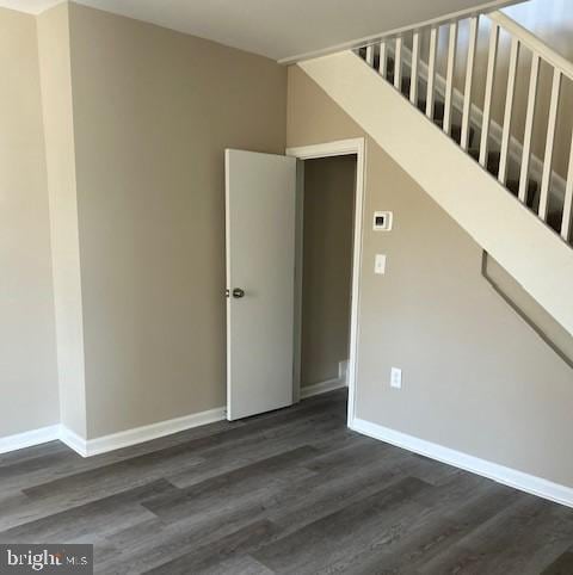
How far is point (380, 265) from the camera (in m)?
3.428
